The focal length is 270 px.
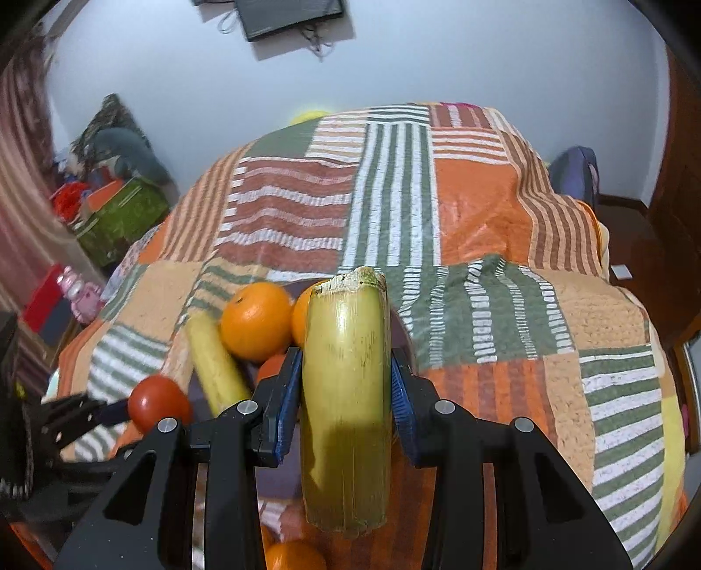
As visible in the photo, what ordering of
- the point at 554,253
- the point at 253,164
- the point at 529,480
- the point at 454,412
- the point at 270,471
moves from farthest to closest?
1. the point at 253,164
2. the point at 554,253
3. the point at 270,471
4. the point at 454,412
5. the point at 529,480

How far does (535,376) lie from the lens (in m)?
0.150

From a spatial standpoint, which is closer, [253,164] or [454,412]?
[454,412]

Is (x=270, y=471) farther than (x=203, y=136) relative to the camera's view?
No

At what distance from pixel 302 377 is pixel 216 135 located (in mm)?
1361

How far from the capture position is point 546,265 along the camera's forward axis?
0.240m

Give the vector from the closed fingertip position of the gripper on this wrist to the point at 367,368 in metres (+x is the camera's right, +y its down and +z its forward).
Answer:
(0.008, -0.009, -0.036)

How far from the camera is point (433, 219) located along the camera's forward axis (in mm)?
279

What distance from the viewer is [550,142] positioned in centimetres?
86.9

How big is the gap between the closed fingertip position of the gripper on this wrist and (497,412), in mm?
110

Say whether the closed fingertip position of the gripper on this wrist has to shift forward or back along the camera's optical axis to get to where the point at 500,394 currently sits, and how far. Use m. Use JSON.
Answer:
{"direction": "forward", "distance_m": 0.021}

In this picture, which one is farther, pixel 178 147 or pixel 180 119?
pixel 178 147

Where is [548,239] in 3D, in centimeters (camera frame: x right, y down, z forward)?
(23.1, -5.8, 23.6)

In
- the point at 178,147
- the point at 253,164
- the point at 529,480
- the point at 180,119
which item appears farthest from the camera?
the point at 178,147

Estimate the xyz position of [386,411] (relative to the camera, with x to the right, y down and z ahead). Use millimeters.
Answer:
(16, 44, 91)

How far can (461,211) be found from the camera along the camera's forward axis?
0.882 ft

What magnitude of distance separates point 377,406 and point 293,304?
0.136 metres

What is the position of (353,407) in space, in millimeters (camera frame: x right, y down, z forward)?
(4, 41, 88)

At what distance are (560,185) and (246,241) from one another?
1.261 metres

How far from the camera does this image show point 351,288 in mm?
105

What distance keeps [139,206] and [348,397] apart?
156.5 centimetres

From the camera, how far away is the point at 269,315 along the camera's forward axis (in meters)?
0.196

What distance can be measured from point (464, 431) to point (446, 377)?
11.8cm

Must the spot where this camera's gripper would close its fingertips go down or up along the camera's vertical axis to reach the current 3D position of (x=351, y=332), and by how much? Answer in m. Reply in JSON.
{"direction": "up", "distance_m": 0.021}

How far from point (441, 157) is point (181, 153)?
136.2cm

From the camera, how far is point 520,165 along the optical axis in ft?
0.953

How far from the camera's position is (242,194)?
35.7cm
